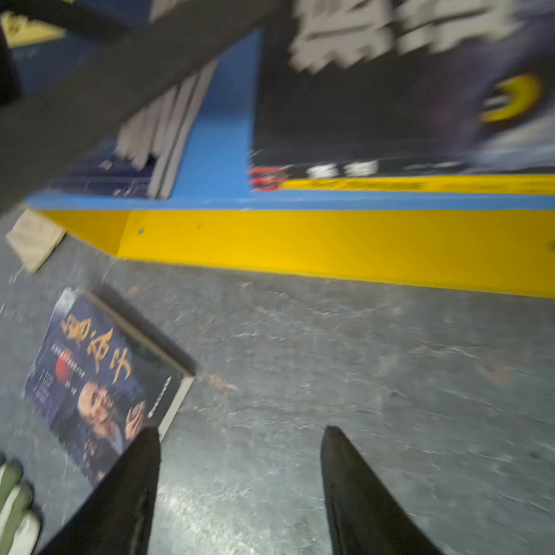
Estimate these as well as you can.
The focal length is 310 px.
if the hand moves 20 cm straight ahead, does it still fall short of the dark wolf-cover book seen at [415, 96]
No.
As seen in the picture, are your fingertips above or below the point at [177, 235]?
Below.
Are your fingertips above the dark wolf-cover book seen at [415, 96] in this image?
No.
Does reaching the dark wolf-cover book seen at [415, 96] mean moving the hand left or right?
Right.
